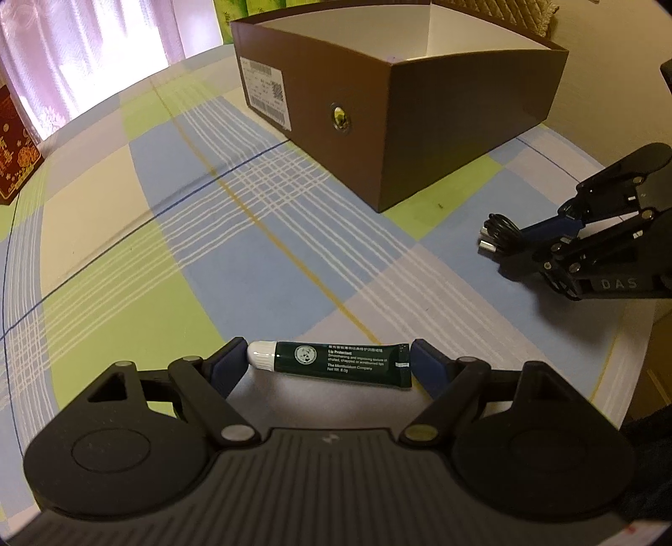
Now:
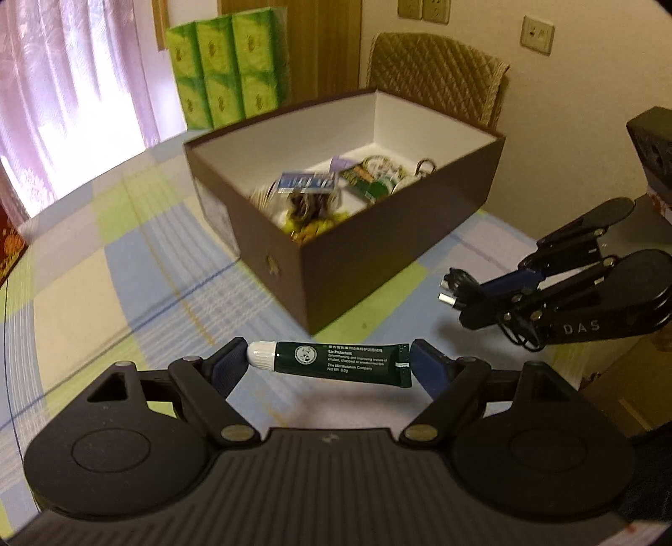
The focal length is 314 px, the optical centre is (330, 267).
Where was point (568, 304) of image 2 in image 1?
moved
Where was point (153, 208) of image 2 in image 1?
[187, 104]
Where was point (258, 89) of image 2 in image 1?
out of view
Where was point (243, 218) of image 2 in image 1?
[306, 69]
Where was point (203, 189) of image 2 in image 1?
[250, 66]
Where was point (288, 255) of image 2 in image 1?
[370, 87]
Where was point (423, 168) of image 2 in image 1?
hidden
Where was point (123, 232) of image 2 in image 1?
[152, 127]
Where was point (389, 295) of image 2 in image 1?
[464, 180]
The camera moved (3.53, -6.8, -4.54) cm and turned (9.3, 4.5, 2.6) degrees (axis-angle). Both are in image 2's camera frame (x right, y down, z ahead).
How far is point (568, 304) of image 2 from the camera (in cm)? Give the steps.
Same point in image 1: it moved, so can't triangulate
Depth by eye ≈ 13.8 cm
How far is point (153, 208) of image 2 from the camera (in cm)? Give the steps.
Same point in image 1: (187, 104)
Lens distortion: too large to triangulate
Depth by eye ≈ 42.4 cm
